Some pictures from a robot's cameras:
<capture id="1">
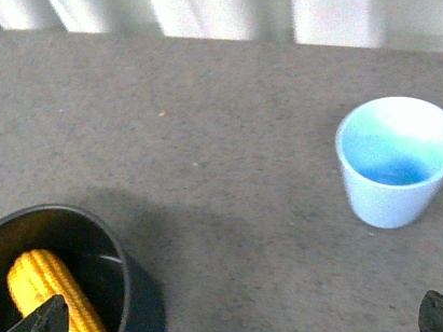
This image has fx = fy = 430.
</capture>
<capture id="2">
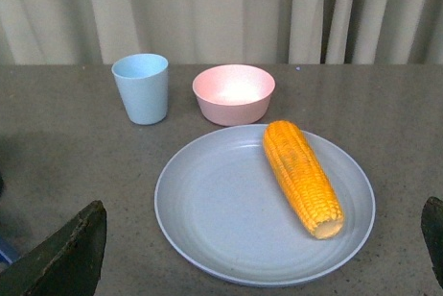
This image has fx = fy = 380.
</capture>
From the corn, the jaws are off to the left as seen in the photo.
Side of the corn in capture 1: left.
